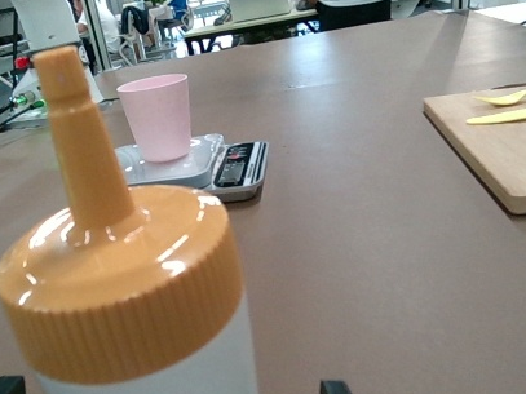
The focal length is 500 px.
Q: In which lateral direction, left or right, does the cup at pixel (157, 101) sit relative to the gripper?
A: left
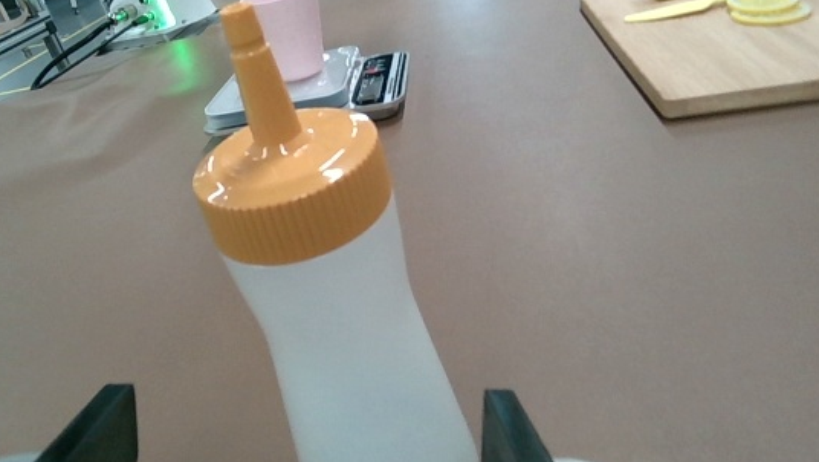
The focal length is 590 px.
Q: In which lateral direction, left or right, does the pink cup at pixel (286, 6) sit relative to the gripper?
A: left
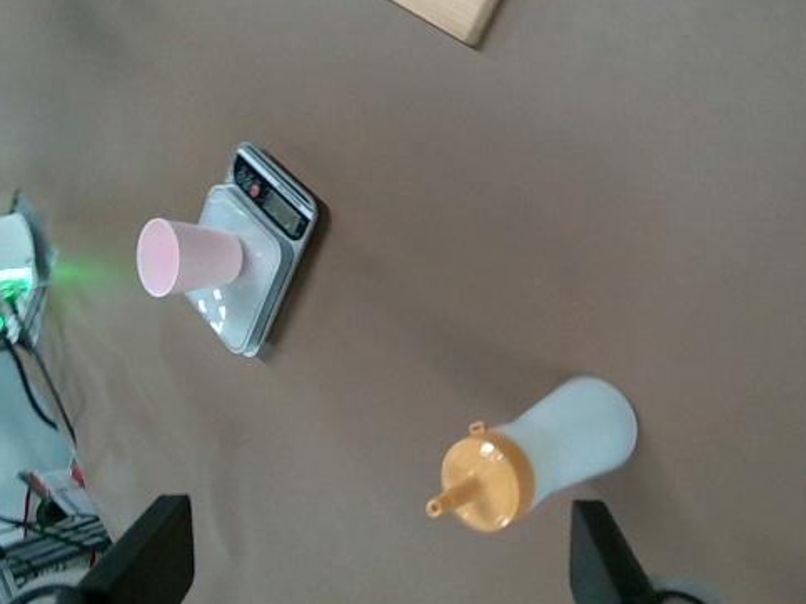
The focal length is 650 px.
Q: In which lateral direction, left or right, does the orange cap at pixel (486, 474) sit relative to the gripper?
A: right
